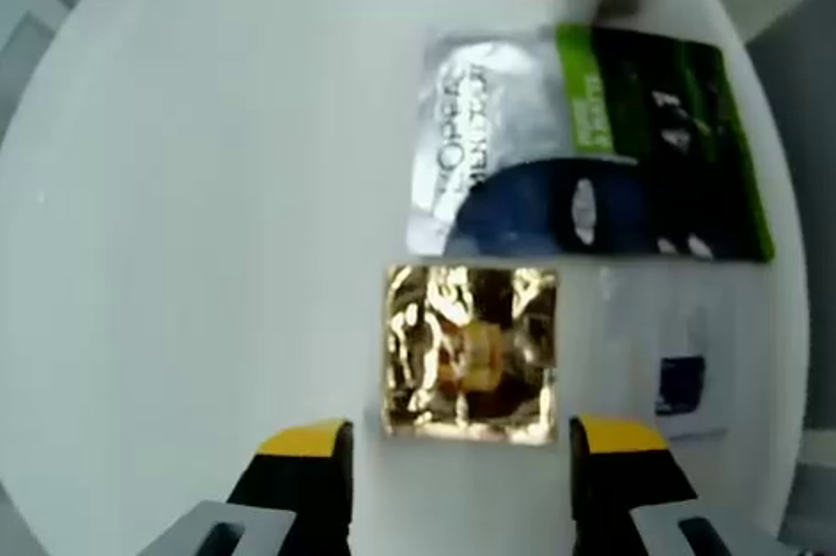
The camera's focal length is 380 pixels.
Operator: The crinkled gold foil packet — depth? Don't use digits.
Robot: Five inches
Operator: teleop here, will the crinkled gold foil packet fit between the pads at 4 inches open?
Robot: Yep
